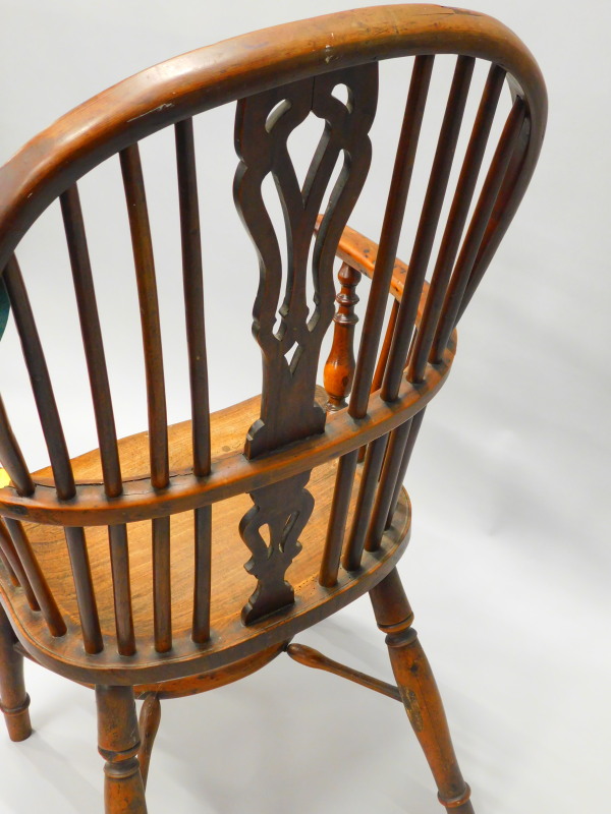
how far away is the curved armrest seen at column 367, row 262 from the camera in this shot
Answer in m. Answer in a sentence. The distance from the camera to the curved armrest seen at column 367, row 262 comes out to 2.03 meters.
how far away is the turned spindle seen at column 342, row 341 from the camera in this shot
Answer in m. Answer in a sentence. The distance from the camera to the turned spindle seen at column 342, row 341 comes out to 2.20 meters.
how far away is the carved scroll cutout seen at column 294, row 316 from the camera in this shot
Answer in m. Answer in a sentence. The distance from the camera to the carved scroll cutout seen at column 294, row 316 comes out to 1.63 meters.
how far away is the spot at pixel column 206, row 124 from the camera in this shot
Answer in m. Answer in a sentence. The distance from the camera to the spot at pixel column 206, row 124 comes out to 2.72 meters.
